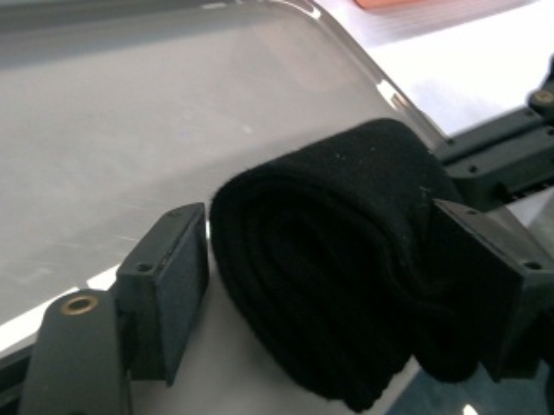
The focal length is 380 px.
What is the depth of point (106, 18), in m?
0.15
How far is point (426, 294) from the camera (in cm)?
7.9
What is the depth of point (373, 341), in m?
0.08
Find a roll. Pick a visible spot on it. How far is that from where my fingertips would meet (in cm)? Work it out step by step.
Where the fingertips would meet: pixel (312, 229), depth ≈ 11.2 cm
Roll: pixel (334, 260), depth ≈ 8.0 cm
Forward = object depth - fingertip depth = 8.0 - 11.2 = -3.2 cm
Right of the fingertips ≈ 0.2 cm
Down from the fingertips ≈ 0.5 cm
Distance = sqrt(forward^2 + right^2 + down^2) = sqrt((-3.2)^2 + 0.2^2 + 0.5^2) = 3.2 cm
